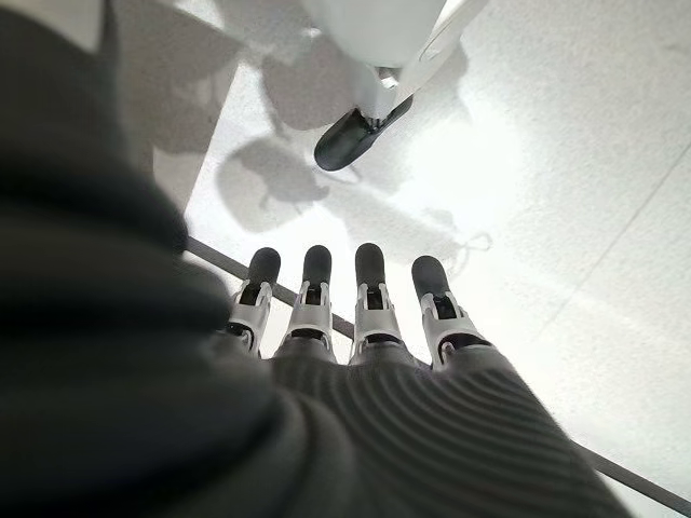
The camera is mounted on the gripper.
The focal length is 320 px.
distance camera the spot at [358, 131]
The distance between the lens and the spot at [358, 131] is 485 mm.
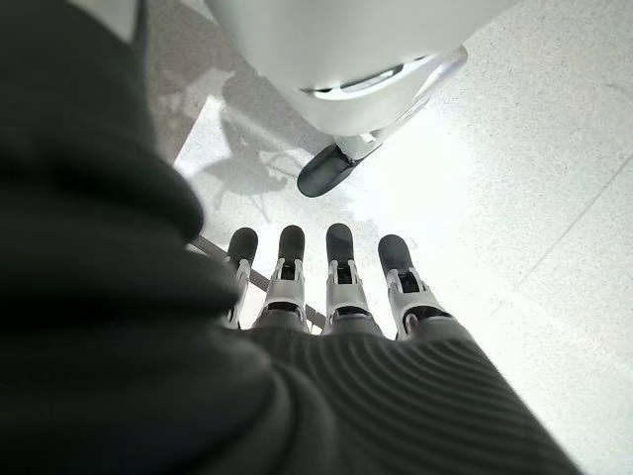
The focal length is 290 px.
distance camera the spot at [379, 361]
The distance between the lens and the spot at [379, 361] is 66 mm.
